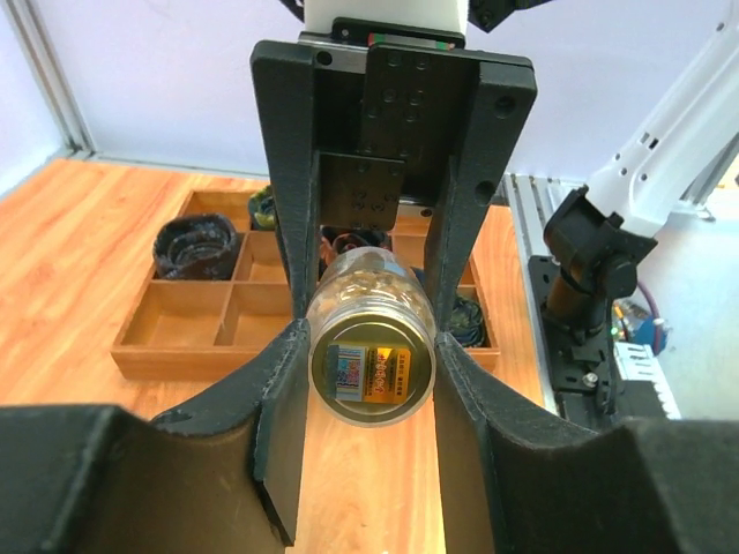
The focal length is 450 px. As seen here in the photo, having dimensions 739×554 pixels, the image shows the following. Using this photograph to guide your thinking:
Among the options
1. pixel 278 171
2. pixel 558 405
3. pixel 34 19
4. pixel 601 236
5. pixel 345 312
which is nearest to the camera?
pixel 345 312

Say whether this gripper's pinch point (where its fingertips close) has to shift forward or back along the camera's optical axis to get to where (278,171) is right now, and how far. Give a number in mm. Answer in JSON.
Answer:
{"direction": "forward", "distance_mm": 21}

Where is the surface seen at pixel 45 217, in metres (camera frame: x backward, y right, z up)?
(-0.591, -0.439, 0.084)

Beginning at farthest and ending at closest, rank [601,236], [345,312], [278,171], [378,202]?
1. [601,236]
2. [378,202]
3. [278,171]
4. [345,312]

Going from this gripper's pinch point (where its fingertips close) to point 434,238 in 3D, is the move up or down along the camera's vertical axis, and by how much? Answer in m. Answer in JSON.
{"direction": "up", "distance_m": 0.037}

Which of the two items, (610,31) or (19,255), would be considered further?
(610,31)

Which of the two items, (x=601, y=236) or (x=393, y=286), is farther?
(x=601, y=236)

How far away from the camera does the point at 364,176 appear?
7.95 inches

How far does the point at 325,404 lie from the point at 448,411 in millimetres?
43

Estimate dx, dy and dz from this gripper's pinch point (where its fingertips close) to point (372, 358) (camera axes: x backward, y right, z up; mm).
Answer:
(14, -1, -5)

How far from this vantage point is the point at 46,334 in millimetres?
454

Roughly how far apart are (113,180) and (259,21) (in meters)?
0.314

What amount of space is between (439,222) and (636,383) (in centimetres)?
36.7

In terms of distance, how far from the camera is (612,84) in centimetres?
64.2

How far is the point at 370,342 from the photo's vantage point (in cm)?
13.6

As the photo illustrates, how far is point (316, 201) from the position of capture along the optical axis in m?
0.184

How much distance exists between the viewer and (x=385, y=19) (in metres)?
0.162

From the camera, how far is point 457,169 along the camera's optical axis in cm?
17.5

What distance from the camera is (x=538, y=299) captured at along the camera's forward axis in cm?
52.1

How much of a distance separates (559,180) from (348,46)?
0.663m

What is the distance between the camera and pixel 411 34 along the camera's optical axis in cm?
16.4

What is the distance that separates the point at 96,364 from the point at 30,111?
49.6cm

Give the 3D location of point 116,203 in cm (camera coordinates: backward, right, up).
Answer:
(-62.2, -36.3, 10.8)

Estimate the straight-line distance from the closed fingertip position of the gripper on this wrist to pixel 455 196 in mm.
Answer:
66

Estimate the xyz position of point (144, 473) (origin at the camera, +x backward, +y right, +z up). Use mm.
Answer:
(-47, -25, -20)

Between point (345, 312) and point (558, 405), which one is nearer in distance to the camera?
point (345, 312)

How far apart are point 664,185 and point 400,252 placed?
270 millimetres
